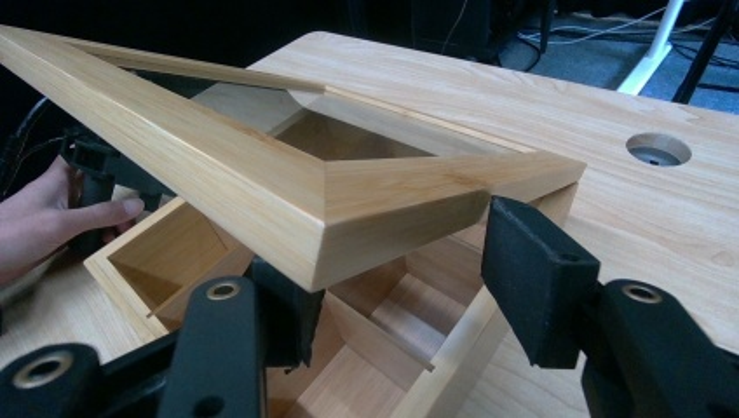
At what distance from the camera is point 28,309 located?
0.325m

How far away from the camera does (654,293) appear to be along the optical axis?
67mm

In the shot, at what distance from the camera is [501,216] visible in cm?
9.0

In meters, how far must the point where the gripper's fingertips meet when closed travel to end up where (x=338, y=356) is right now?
0.165

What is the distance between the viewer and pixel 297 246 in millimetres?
69

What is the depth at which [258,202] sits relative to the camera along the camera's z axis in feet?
0.242

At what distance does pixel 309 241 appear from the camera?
0.067 meters

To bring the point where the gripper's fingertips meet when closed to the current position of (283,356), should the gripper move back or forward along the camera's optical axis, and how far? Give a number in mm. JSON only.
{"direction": "back", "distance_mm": 37}

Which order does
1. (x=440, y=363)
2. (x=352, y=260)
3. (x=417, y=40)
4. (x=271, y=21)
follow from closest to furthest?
1. (x=352, y=260)
2. (x=440, y=363)
3. (x=271, y=21)
4. (x=417, y=40)

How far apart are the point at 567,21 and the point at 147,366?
2238 mm

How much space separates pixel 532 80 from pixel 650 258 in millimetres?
266

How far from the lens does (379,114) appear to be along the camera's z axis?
31.4 cm

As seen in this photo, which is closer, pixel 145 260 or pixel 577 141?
pixel 145 260

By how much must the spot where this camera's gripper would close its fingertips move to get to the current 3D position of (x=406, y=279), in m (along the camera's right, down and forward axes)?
(0.019, 0.046, 0.167)

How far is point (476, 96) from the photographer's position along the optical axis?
45.0 centimetres

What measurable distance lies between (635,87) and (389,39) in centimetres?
93.4

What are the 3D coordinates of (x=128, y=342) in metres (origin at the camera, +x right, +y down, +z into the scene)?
(-0.184, 0.102, 0.287)

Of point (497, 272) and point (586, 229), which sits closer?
point (497, 272)

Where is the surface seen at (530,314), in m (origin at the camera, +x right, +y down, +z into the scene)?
(0.033, 0.022, 0.078)

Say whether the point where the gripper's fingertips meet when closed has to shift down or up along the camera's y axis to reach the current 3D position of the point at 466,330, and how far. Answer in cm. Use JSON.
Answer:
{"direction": "down", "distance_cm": 5.1}

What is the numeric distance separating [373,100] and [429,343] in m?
0.202

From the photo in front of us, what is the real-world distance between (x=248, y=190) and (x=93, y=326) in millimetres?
317

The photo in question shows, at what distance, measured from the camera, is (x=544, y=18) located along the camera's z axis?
5.031 ft

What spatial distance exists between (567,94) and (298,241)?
450 mm

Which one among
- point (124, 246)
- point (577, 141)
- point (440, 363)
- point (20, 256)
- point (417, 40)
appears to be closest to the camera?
point (440, 363)

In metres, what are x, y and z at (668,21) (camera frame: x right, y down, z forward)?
(1.071, -0.669, 1.345)

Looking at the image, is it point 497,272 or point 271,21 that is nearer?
point 497,272
